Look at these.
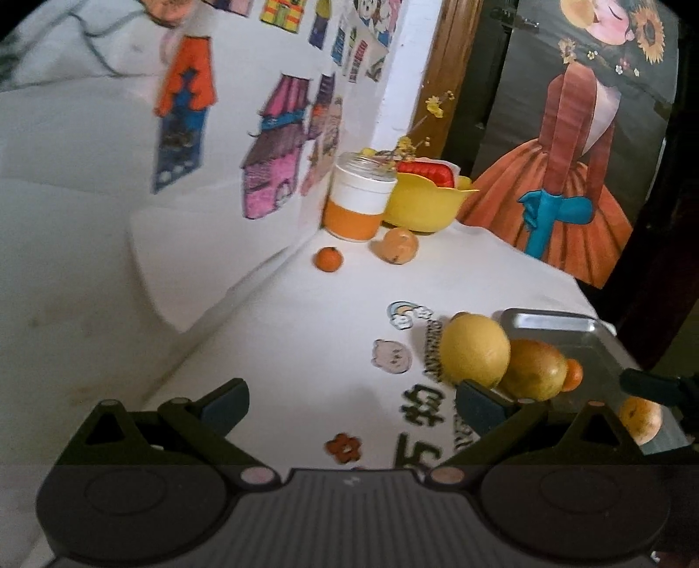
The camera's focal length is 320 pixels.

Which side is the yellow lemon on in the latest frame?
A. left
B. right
B
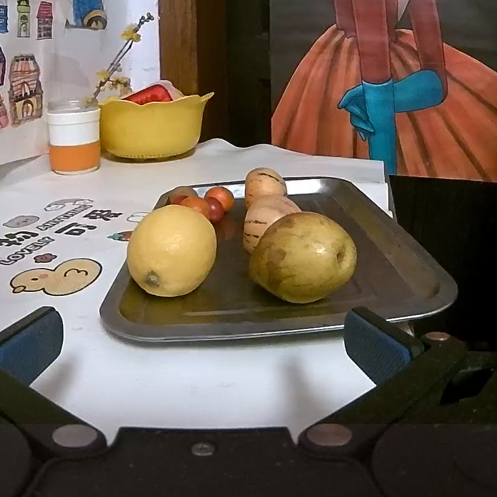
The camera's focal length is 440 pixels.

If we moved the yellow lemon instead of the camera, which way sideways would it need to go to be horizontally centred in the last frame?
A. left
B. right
B
